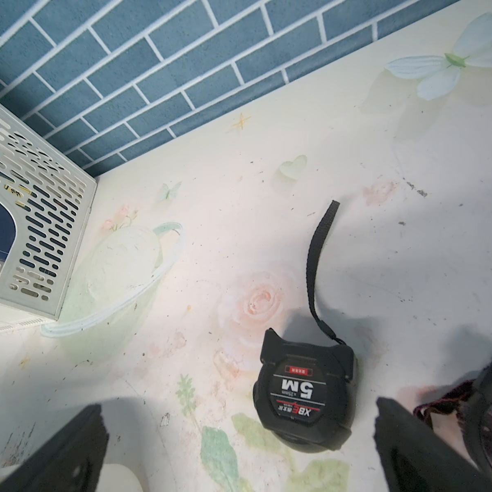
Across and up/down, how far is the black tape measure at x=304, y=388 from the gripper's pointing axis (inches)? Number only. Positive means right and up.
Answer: 1.9, -2.9
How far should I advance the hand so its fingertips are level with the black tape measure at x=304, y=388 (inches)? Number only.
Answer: 2.8
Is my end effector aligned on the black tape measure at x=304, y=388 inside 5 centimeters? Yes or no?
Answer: No.
